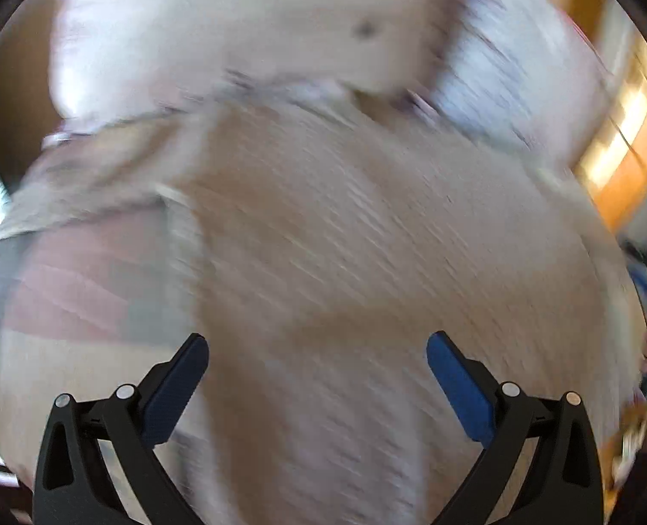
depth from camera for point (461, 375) about 8.3 cm
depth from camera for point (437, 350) about 10.2 cm
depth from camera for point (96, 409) about 6.1 cm
